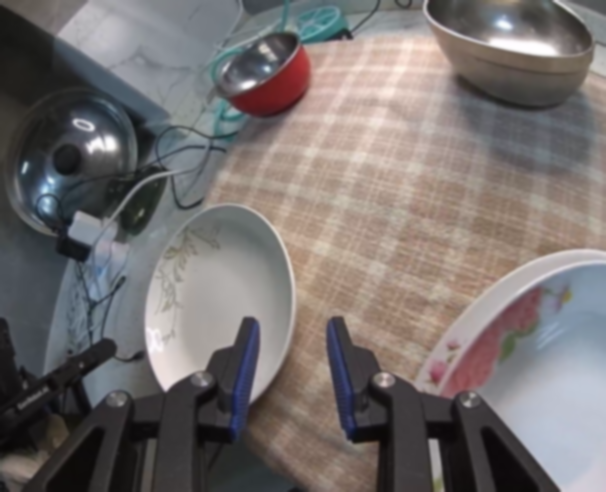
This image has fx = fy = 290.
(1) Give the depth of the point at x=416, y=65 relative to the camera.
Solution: Approximately 223 millimeters
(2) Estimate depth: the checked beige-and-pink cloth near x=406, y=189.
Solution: Approximately 192 millimeters
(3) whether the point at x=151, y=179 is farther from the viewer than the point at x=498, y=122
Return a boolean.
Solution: True
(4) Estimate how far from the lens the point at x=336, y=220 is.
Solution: Approximately 215 millimeters
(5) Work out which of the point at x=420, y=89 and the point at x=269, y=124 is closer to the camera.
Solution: The point at x=420, y=89
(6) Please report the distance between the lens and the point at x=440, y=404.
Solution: Approximately 69 millimeters
